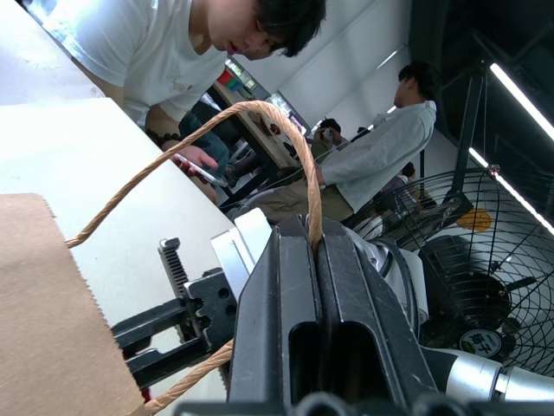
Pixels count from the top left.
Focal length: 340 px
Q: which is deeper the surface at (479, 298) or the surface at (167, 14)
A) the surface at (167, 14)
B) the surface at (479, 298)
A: A
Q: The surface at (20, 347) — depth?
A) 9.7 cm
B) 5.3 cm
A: A
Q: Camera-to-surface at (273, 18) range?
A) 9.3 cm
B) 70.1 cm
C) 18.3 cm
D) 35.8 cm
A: B
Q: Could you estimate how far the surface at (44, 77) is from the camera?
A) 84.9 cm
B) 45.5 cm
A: B
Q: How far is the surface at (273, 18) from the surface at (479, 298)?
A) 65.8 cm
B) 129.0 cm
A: A
